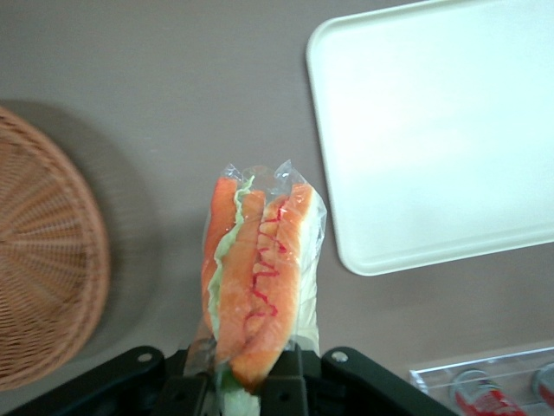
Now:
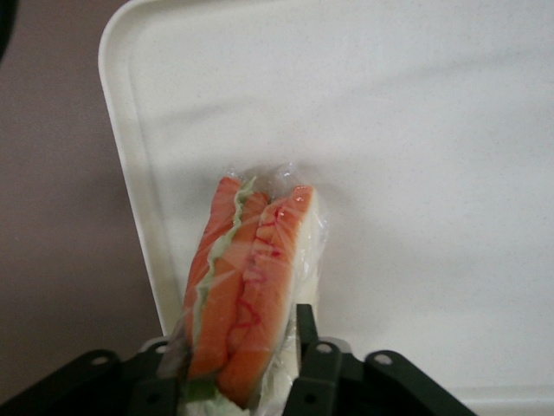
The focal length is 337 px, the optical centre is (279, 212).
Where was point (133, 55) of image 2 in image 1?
[322, 48]
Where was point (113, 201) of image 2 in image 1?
[300, 134]
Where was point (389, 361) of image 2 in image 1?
on the gripper
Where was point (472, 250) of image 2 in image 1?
[502, 147]
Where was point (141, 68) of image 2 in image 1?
[325, 55]
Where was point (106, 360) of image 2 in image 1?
on the gripper
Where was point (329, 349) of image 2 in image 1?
on the gripper
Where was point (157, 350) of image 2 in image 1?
on the gripper
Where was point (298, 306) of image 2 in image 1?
on the gripper
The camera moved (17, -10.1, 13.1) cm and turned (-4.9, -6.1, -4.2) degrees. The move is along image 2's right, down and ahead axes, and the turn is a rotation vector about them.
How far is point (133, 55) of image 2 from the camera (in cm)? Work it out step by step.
Same point in image 1: (322, 48)
Lens distortion: small
Corrected for the turn = (322, 48) rotated by (4.9, 6.1, 4.2) degrees = (376, 12)
Parallax in x = 376 - 133 = 243 px
Pixels from centre = 376 - 279 = 97 px
Depth = (focal length · move right - pixels from centre · move ahead) / parallax = (337 · 17 - 97 · 13.1) / 243 = (5729 - 1270.7) / 243 = 4458.3 / 243 = 18.3 cm
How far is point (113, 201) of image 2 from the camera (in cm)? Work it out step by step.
Same point in image 1: (300, 134)
Lens distortion: small
Corrected for the turn = (300, 134) rotated by (4.9, 6.1, 4.2) degrees = (344, 105)
Parallax in x = 344 - 113 = 231 px
Pixels from centre = 344 - 279 = 65 px
Depth = (focal length · move right - pixels from centre · move ahead) / parallax = (337 · 17 - 65 · 13.1) / 231 = (5729 - 851.5) / 231 = 4877.5 / 231 = 21.1 cm
